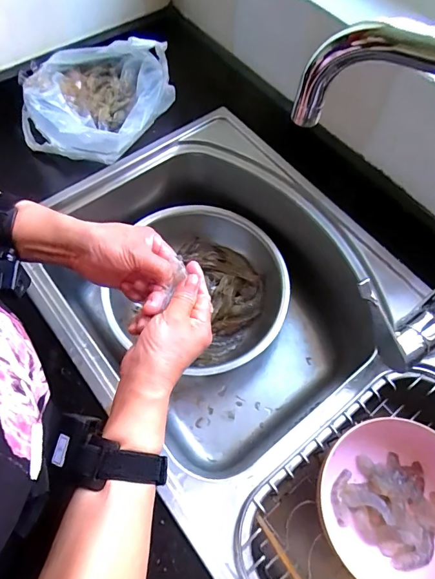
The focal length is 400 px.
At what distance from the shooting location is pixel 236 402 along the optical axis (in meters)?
0.683

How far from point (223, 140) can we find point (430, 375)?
0.487 metres

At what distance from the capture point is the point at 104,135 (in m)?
0.612

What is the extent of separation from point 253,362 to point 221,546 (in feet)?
1.112

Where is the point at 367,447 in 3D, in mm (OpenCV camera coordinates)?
(192, 202, 509)

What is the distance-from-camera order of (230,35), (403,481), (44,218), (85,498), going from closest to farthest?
1. (85,498)
2. (44,218)
3. (403,481)
4. (230,35)

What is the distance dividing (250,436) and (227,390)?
0.282 ft

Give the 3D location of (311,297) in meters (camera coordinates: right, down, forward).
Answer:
(0.178, 0.015, 0.755)

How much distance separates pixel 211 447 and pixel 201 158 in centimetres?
49.1

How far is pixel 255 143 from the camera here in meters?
0.696

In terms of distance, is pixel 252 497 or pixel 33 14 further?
pixel 33 14

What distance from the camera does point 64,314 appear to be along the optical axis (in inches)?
21.31

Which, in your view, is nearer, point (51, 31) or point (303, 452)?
point (303, 452)

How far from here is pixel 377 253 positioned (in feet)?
1.974

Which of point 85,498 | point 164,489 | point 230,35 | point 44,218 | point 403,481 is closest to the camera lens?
point 85,498

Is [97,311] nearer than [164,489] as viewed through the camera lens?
No

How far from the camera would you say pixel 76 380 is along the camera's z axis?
496 millimetres

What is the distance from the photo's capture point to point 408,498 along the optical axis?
48.3 centimetres

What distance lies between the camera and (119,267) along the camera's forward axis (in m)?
0.390

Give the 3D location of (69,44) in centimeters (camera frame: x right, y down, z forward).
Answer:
(-26.2, -43.3, 70.3)

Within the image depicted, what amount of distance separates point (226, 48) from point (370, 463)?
2.314ft

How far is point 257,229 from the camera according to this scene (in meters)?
0.748

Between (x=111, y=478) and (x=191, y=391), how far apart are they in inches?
16.03
